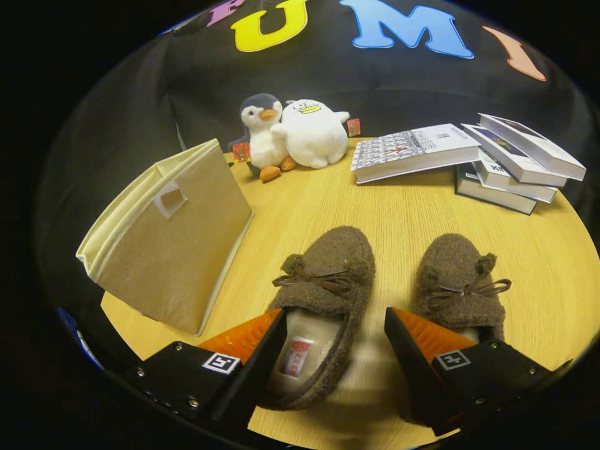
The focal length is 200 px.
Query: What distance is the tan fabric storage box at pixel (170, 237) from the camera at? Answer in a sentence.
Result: The estimated depth of the tan fabric storage box at pixel (170, 237) from the camera is 0.199 m.
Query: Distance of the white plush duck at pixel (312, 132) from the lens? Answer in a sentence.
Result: The camera sees the white plush duck at pixel (312, 132) at a depth of 0.389 m.
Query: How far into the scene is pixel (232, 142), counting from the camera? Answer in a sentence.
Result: Pixel (232, 142) has a depth from the camera of 0.419 m.
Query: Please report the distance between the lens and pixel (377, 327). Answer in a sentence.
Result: From the viewpoint of this photo, pixel (377, 327) is 0.181 m away.
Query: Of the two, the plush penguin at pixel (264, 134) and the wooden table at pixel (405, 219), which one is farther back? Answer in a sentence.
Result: In this photo, of the plush penguin at pixel (264, 134) and the wooden table at pixel (405, 219), the more distant one is the plush penguin.
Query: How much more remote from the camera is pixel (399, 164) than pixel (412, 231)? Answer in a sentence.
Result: The range offset of pixel (399, 164) beyond pixel (412, 231) is 0.052 m.
